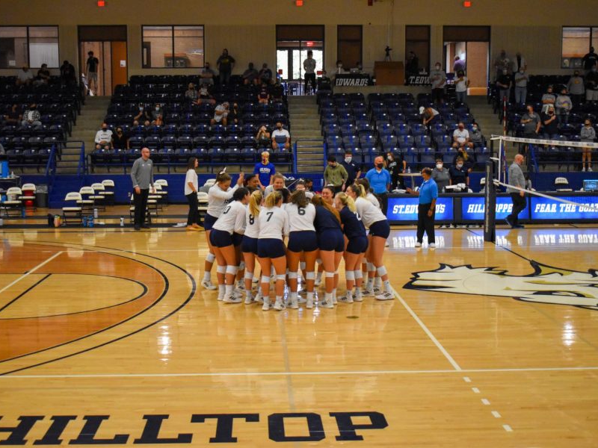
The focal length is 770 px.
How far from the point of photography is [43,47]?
103ft

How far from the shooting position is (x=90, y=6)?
3110 cm

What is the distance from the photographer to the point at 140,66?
31.6 m

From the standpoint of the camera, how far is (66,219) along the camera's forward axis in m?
21.0

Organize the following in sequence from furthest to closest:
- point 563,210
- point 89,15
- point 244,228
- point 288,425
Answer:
point 89,15
point 563,210
point 244,228
point 288,425

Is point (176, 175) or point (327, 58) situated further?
point (327, 58)

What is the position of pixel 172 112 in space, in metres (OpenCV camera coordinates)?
(-4.60, -4.05, 27.93)

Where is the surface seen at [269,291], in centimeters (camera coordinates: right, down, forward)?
(-43, 99, 1128)

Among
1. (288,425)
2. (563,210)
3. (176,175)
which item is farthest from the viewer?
(176,175)

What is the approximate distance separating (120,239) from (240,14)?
55.0 feet

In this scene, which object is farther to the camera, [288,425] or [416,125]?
[416,125]

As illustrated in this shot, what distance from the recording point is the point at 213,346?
29.6 feet

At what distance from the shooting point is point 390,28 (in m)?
31.5

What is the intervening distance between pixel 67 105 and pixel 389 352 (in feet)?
75.6

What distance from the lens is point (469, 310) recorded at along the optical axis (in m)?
10.6

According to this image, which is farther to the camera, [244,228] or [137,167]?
[137,167]

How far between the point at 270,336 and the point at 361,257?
2.27 metres

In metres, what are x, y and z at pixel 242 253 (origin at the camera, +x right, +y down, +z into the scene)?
(-0.82, 0.43, 11.18)

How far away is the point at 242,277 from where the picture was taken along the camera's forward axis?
466 inches

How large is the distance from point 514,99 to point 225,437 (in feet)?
83.8

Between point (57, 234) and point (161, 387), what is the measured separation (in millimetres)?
11653

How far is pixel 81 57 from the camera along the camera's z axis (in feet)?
104

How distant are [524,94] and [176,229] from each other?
639 inches
